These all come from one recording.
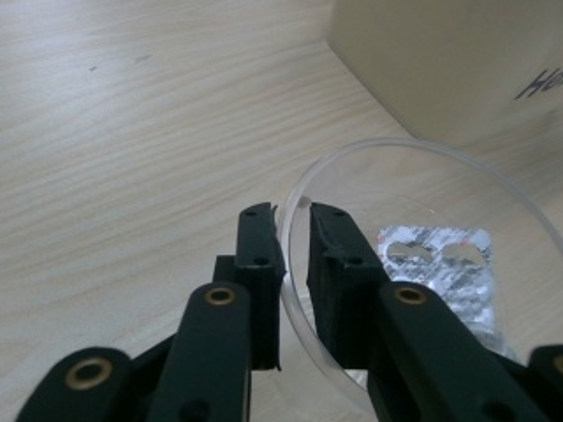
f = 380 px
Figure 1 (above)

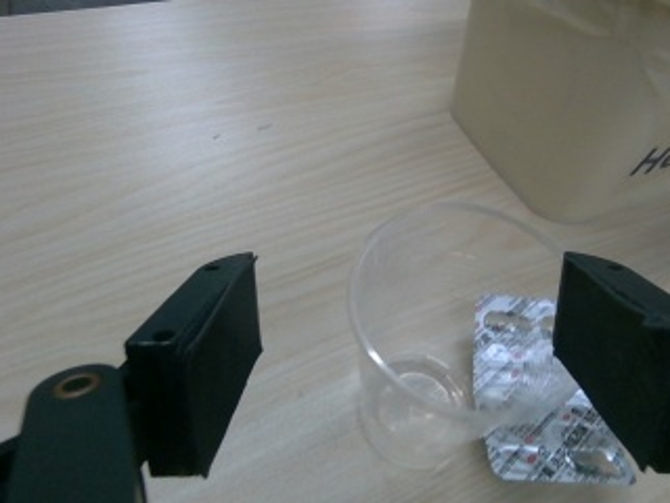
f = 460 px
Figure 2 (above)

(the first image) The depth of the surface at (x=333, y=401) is 15.6 cm.
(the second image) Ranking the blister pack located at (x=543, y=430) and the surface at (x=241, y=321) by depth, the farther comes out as the blister pack located at (x=543, y=430).
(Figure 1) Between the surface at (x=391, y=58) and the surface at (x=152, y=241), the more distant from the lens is the surface at (x=391, y=58).
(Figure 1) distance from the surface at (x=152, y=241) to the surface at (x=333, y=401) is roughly 10.7 cm
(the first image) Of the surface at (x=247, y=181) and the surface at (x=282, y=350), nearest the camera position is the surface at (x=282, y=350).
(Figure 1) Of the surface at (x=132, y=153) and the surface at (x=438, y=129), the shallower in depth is the surface at (x=132, y=153).
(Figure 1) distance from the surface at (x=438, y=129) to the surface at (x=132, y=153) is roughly 18.1 cm
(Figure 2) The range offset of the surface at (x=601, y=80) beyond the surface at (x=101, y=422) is 14.2 cm.
